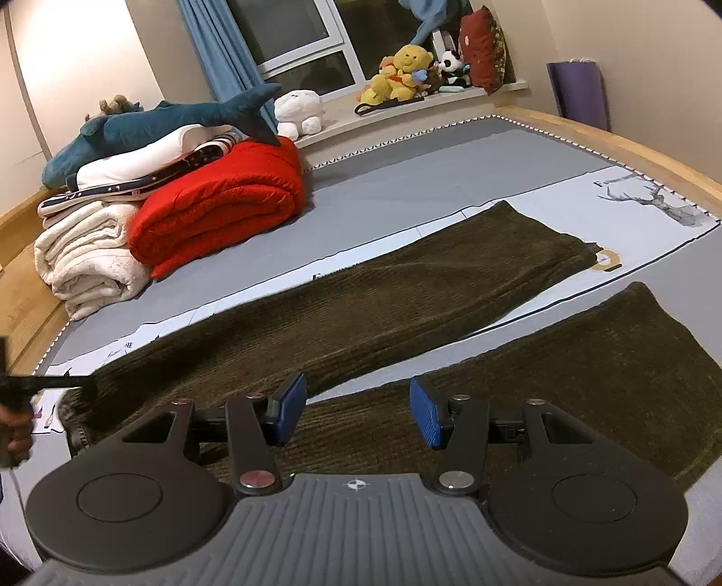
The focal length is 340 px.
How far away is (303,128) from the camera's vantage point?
4.175 ft

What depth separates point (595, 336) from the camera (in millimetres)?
306

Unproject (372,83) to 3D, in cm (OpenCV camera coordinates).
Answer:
(4.9, -105.2, 134.4)

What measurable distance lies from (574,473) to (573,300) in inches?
15.01

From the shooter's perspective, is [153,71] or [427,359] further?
[153,71]

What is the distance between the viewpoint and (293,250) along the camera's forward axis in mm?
752

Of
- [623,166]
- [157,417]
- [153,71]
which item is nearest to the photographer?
[157,417]

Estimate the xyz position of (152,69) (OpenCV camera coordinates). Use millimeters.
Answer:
(-951, -1071, 1019)

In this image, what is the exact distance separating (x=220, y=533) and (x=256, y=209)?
930mm

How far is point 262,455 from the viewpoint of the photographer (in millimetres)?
66

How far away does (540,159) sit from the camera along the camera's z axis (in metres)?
0.712

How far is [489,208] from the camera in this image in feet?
1.900

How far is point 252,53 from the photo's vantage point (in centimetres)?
168.6

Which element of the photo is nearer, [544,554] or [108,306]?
[544,554]

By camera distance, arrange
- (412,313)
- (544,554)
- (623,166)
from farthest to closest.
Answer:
(623,166)
(412,313)
(544,554)

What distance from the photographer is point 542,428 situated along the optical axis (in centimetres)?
7.5

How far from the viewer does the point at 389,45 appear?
1.689m

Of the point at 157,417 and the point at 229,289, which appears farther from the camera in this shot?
the point at 229,289

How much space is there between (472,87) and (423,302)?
1.243 metres

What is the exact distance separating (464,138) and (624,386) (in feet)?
3.413

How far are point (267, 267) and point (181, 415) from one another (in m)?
0.676

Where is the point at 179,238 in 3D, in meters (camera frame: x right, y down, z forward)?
(-0.558, -0.206, 0.909)

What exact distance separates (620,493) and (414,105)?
1447 millimetres
